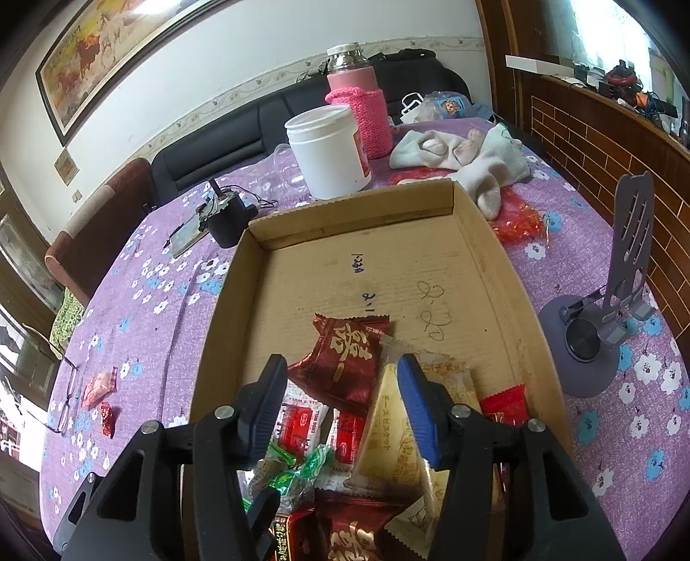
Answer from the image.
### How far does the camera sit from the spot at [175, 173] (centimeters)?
124.3

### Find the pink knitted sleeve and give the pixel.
[360, 108]

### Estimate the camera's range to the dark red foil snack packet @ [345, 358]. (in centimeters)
14.1

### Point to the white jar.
[329, 151]

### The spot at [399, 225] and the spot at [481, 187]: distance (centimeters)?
9.2

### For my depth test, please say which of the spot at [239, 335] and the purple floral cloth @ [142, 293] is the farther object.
purple floral cloth @ [142, 293]

